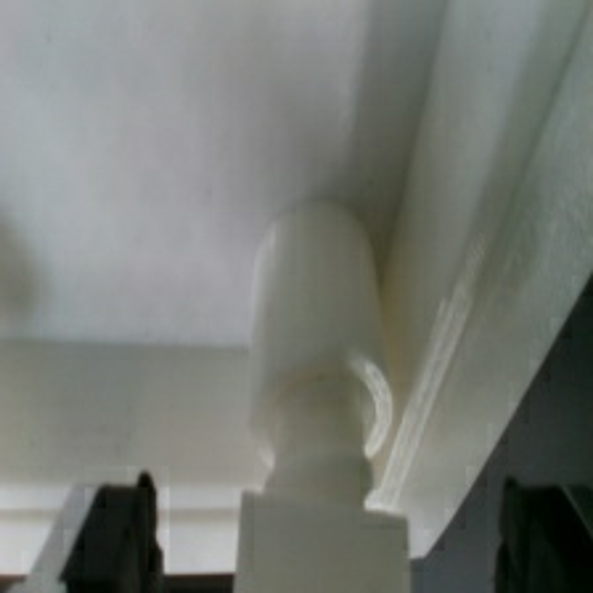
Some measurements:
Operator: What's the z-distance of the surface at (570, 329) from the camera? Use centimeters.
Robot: Around 13.6 cm.
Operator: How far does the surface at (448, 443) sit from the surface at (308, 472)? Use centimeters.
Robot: Around 4.1 cm.
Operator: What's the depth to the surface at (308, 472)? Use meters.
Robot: Around 0.085 m.
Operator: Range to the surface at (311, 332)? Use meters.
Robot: Around 0.091 m.
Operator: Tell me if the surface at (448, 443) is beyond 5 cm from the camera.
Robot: Yes.
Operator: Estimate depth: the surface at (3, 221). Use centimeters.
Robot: Around 10.0 cm.
